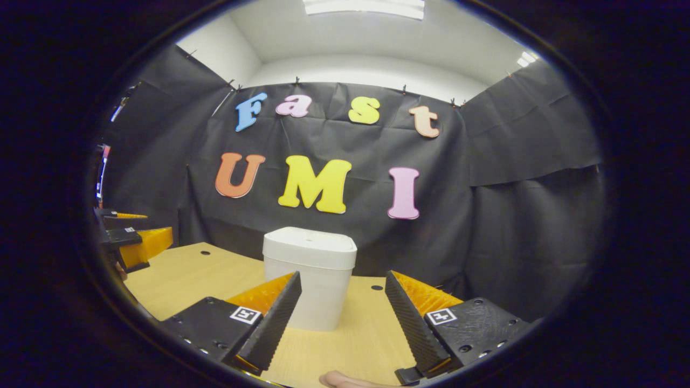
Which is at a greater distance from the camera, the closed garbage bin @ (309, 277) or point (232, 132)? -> Point (232, 132)
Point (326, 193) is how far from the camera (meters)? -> 0.850 meters
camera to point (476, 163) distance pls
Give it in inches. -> 30.2 inches
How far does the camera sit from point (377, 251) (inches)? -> 32.1 inches
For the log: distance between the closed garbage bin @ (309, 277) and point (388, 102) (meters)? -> 1.133 meters
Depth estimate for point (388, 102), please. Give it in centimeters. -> 92.4 centimeters
